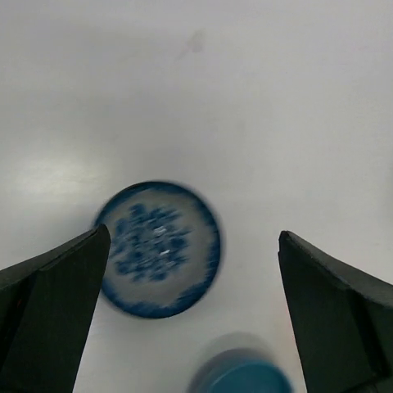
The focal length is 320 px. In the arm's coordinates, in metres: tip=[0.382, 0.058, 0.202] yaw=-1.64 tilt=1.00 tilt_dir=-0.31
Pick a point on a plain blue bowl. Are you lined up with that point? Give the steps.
Plain blue bowl: pixel (244, 376)
Where the gripper would land, going straight down: (140, 228)
Offset right in the image ≈ 0.117 m
Offset up in the image ≈ -0.159 m
Image right, in the arm's axes = (cos(yaw), sin(yaw)) = (cos(-1.64), sin(-1.64)) = (-0.069, -0.998)
Image up, in the arm's axes = (-sin(yaw), cos(yaw)) = (0.998, -0.069)
Move = offset right × image right + offset up × image up = 0.117 × (-0.069, -0.998) + (-0.159) × (0.998, -0.069) = (-0.167, -0.106) m
Goal = tip + move = (0.382, 0.058) + (-0.167, -0.106) = (0.215, -0.048) m
Length of the move = √((-0.167)² + (-0.106)²) = 0.198 m
Lined up (within 0.02 m)? 0.198 ≥ 0.02, so no
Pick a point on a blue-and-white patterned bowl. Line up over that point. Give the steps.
Blue-and-white patterned bowl: pixel (160, 248)
Where the gripper would land, going straight down: (140, 228)
Offset right in the image ≈ 0.020 m
Offset up in the image ≈ -0.019 m
Image right, in the arm's axes = (cos(yaw), sin(yaw)) = (cos(-1.64), sin(-1.64)) = (-0.069, -0.998)
Image up, in the arm's axes = (-sin(yaw), cos(yaw)) = (0.998, -0.069)
Move = offset right × image right + offset up × image up = 0.020 × (-0.069, -0.998) + (-0.019) × (0.998, -0.069) = (-0.020, -0.019) m
Goal = tip + move = (0.382, 0.058) + (-0.020, -0.019) = (0.362, 0.039) m
Length of the move = √((-0.020)² + (-0.019)²) = 0.028 m
Lined up to begin with (within 0.02 m)? 0.028 ≥ 0.02, so no
